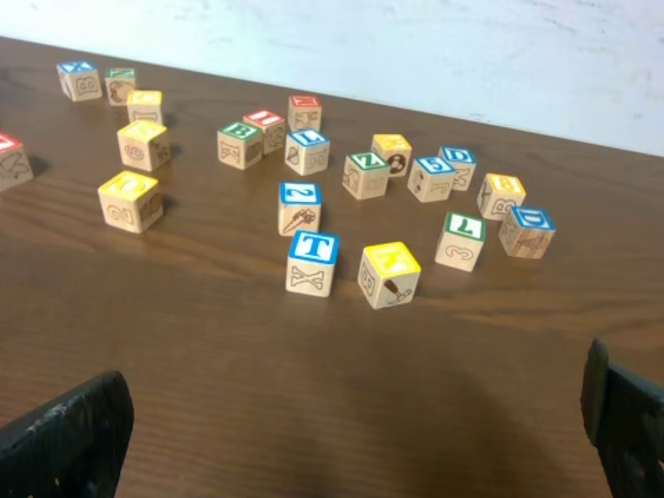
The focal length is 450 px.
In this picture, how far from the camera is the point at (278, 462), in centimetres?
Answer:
Approx. 21.4 centimetres
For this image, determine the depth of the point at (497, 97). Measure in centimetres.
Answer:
Approx. 53.8 centimetres
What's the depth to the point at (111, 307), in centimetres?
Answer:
Approx. 27.5 centimetres
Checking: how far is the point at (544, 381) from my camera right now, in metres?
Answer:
Approx. 0.264 metres
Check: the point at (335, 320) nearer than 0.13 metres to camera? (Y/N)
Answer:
N
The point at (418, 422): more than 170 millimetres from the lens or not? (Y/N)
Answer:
Y
